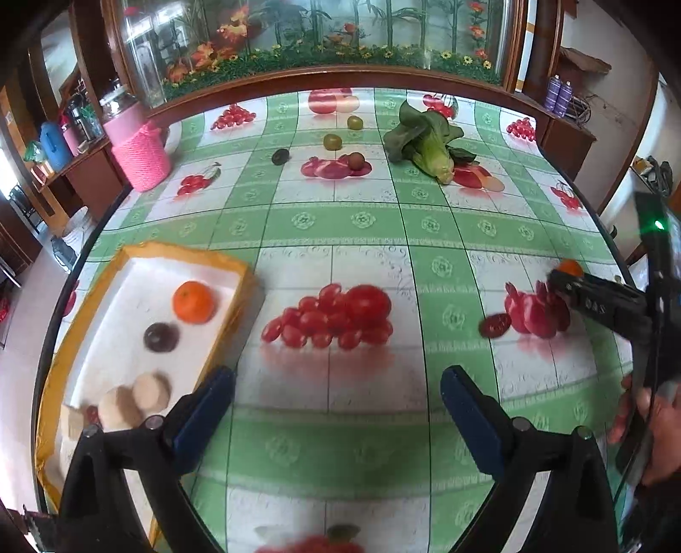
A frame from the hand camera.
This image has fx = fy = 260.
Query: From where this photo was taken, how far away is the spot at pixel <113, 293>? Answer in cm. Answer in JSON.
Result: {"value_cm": 20.9}
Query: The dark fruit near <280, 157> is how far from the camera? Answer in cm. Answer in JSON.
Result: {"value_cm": 30.2}
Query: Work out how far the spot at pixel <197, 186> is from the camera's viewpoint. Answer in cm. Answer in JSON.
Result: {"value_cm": 30.3}
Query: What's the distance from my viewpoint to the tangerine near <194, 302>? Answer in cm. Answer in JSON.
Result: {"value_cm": 17.6}
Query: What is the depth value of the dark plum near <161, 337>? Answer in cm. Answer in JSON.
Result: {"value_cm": 17.0}
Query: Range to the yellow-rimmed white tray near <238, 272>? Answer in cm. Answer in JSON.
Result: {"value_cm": 17.3}
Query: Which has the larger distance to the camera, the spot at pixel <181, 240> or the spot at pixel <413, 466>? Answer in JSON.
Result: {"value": "spot at pixel <181, 240>"}
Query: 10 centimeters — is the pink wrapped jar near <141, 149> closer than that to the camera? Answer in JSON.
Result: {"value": false}
